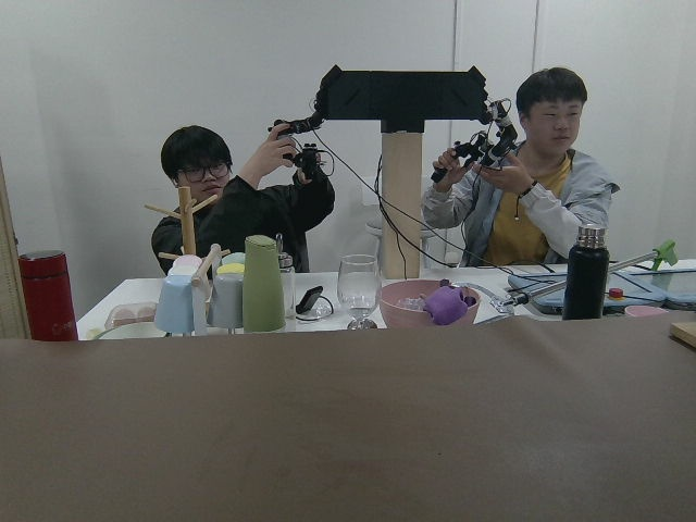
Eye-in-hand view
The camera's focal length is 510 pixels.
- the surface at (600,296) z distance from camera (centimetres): 95.8
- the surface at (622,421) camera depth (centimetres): 54.1
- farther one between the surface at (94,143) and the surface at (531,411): surface at (94,143)
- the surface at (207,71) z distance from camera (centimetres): 241.4
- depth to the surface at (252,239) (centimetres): 82.4
